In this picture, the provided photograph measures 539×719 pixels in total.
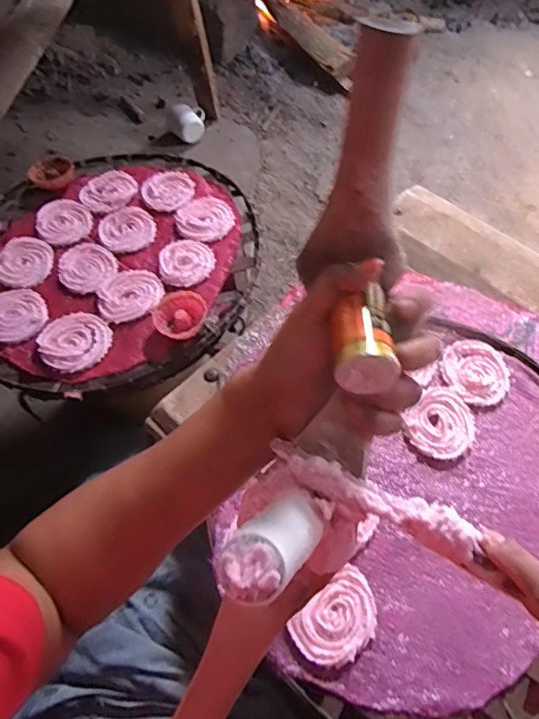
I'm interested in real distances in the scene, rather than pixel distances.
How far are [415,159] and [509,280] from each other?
2.316ft

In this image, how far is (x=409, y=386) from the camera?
326 mm

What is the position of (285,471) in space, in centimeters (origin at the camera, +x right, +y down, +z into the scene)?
(1.1, 6.7, 33.7)

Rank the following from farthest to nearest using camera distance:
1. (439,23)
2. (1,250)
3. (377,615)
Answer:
(439,23) → (1,250) → (377,615)

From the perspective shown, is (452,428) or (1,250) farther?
(1,250)

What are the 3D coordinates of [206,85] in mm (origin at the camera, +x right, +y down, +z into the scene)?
(-157, -690, 1324)

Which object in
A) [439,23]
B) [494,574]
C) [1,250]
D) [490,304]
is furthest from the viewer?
[439,23]

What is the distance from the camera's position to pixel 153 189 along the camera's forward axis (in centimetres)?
78.0

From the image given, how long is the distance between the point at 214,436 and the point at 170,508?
5.4cm

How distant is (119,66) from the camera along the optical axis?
1.57 meters

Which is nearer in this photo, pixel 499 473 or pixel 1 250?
pixel 499 473

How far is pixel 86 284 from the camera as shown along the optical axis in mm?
697

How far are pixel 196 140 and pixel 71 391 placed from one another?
930 mm

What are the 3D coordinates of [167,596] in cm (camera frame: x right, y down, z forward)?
(-10.2, 24.0, 58.6)

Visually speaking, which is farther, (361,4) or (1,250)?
(361,4)

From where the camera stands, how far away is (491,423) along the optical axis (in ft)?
1.85

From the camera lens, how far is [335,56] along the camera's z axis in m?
1.50

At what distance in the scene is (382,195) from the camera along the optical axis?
295 mm

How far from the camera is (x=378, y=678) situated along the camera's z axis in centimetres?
45.9

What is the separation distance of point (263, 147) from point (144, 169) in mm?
622

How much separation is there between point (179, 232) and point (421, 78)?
1.10m

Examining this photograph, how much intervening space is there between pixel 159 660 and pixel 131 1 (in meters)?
1.68

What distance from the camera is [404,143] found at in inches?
50.63
